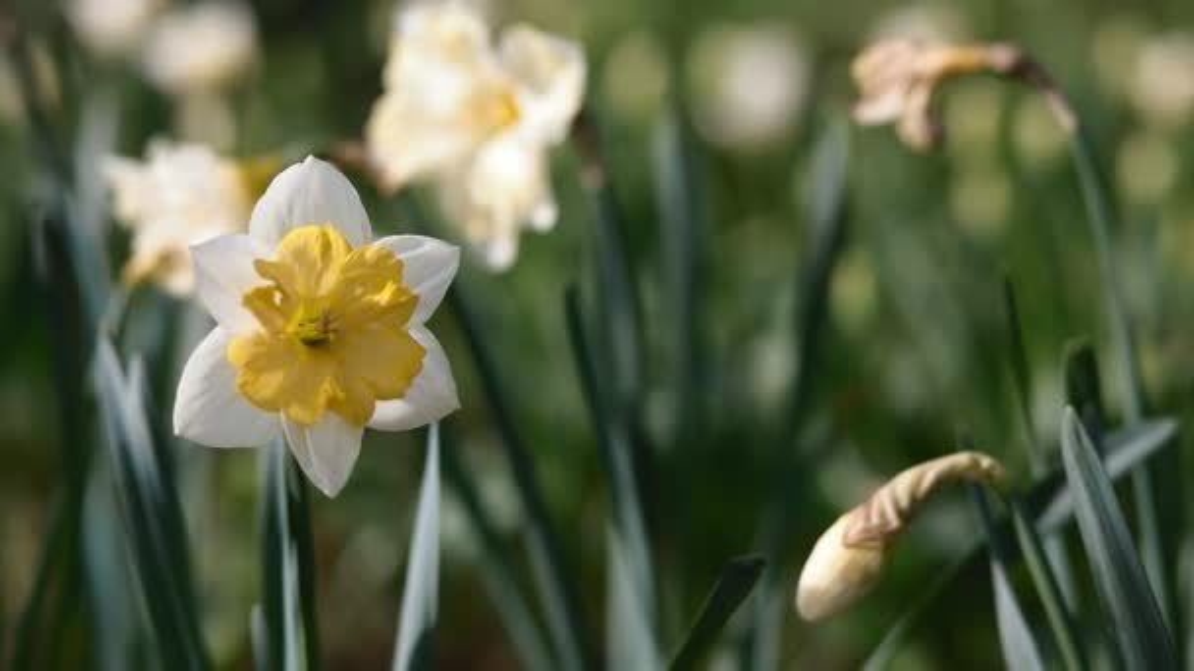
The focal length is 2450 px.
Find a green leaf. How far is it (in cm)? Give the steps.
Location: (1114, 464)
Opposite edges: (1037, 524), (1173, 420)
Size in the image = sqrt((1173 - 1037)**2 + (524 - 420)**2) = 171 px
True size ~ 5.1 cm
Distance from the camera = focal length * true size / size in the image = 2450 * 5.1 / 171 = 73.1 cm
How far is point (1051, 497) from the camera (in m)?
0.737
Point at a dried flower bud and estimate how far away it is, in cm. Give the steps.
Location: (922, 75)
Opposite edges: (861, 95), (1031, 61)
Size in the image = sqrt((1031 - 861)**2 + (95 - 61)**2) = 173 px
True size ~ 5.5 cm
Distance from the camera = focal length * true size / size in the image = 2450 * 5.5 / 173 = 77.9 cm
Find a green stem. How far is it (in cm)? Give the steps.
Location: (1122, 354)
Opposite edges: (1075, 118), (1169, 620)
Size in the image = sqrt((1169 - 1075)**2 + (620 - 118)**2) = 511 px
True size ~ 16.3 cm
Distance from the camera = focal length * true size / size in the image = 2450 * 16.3 / 511 = 78.2 cm
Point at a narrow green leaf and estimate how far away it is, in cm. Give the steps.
Location: (680, 273)
Opposite edges: (672, 116), (688, 434)
Size in the image = sqrt((688 - 672)**2 + (434 - 116)**2) = 318 px
True size ~ 12.0 cm
Distance from the camera = focal length * true size / size in the image = 2450 * 12.0 / 318 = 92.5 cm
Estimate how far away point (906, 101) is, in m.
0.780
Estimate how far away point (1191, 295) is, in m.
1.156
